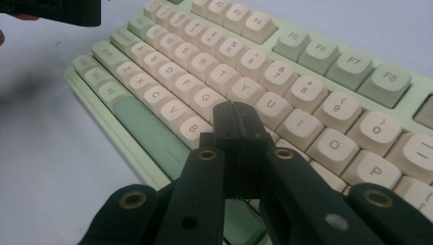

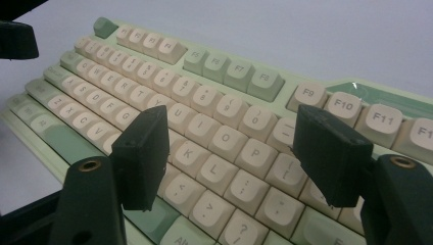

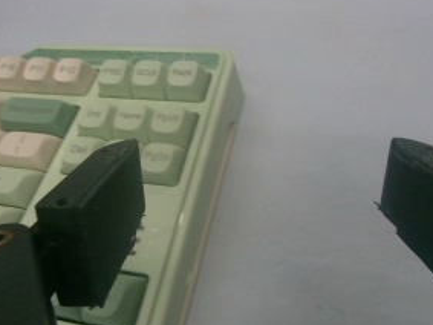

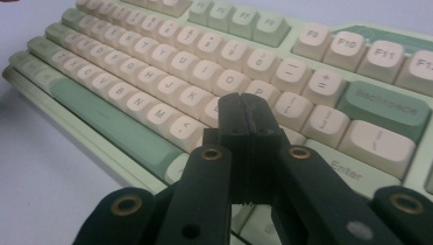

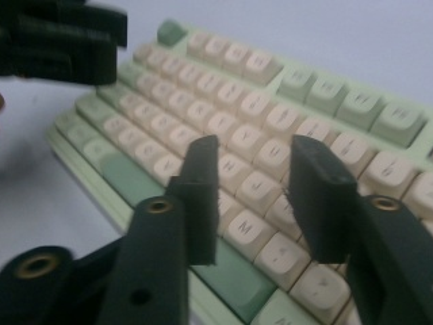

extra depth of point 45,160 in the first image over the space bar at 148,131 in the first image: 1.4 in
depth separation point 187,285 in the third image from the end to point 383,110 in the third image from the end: 1.7 in
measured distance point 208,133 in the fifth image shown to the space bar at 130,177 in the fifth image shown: 2.0 in
